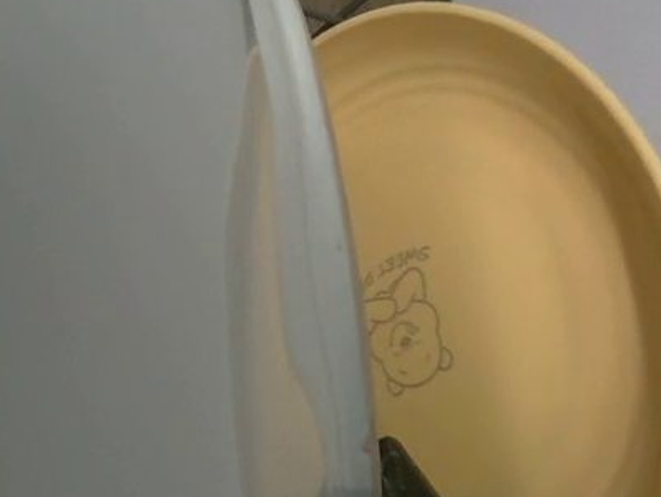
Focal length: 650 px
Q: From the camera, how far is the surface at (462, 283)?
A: ~203 millimetres
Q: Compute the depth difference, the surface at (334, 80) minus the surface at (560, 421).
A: ~45 millimetres
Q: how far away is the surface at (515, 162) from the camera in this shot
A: ~187 millimetres
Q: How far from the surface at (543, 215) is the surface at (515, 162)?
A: ~17 millimetres
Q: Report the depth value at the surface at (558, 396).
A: ~177 millimetres
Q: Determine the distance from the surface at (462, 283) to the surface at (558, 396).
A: ~44 millimetres
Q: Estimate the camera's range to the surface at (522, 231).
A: ~187 millimetres
